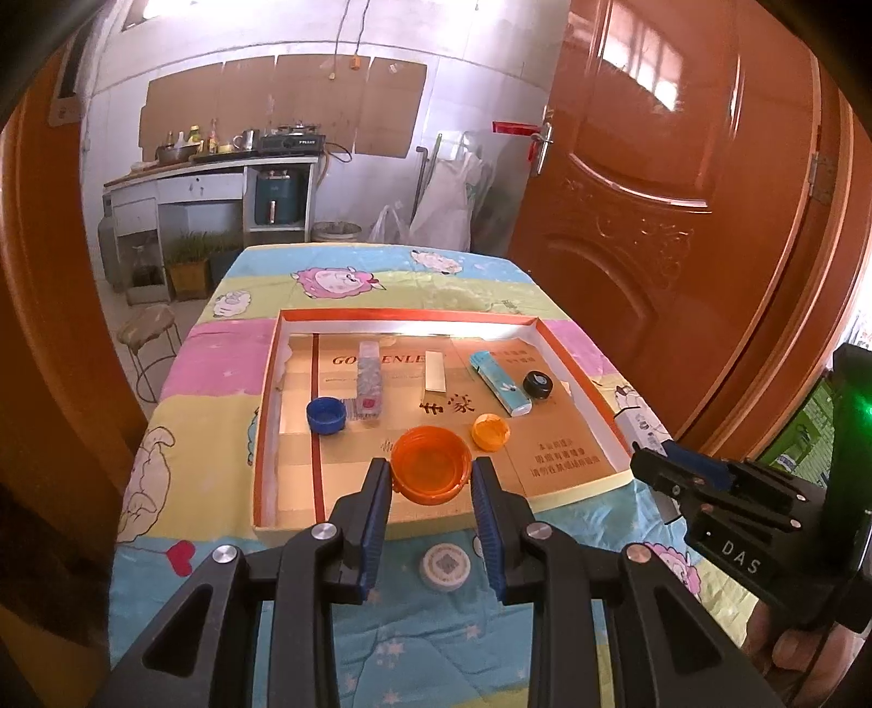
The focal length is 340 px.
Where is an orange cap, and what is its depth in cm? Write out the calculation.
Location: (431, 463)
Edges: (430, 426), (430, 505)
Span in the image = 505 - 426 = 79 px
Physical span: about 2.9 cm
Distance = focal length * physical span / span in the image = 340 * 2.9 / 79 = 12.5 cm
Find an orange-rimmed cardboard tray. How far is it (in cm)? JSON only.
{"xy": [564, 453], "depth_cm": 27.5}
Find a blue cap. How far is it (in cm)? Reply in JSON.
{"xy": [325, 414], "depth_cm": 24.2}
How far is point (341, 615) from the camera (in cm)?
15.0
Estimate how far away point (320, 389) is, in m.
0.28
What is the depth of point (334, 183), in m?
1.64
